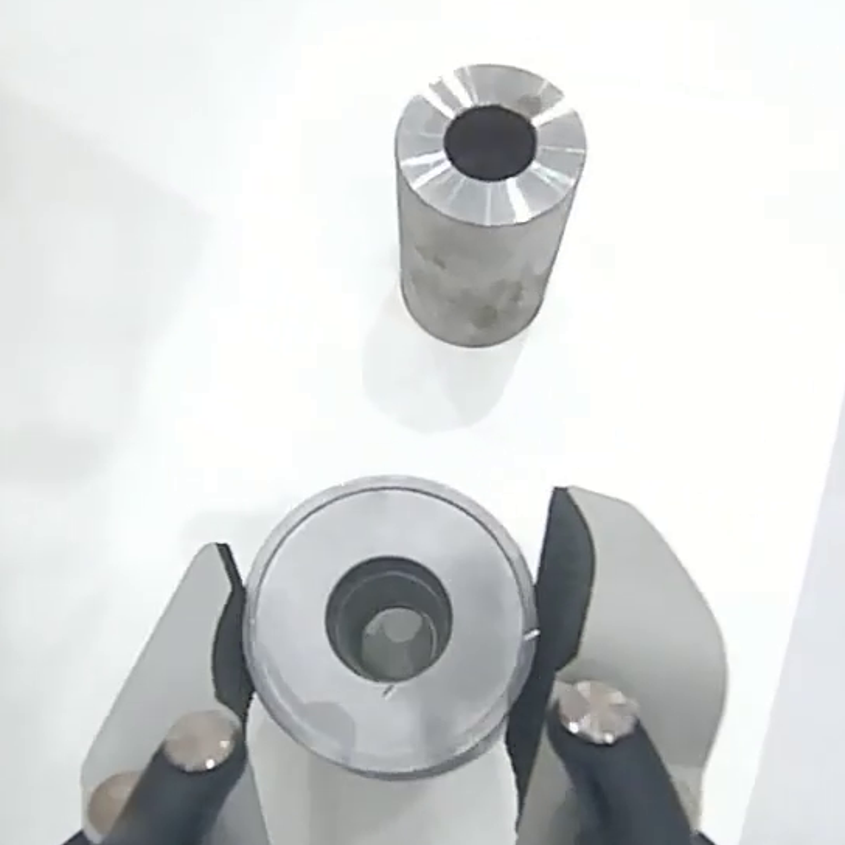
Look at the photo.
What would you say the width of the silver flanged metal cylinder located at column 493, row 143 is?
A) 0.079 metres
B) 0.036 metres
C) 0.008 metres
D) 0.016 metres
B
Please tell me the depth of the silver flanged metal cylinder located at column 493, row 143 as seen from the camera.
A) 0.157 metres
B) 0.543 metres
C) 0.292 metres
A
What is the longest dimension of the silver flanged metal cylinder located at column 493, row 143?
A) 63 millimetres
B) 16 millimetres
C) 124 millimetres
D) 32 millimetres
A
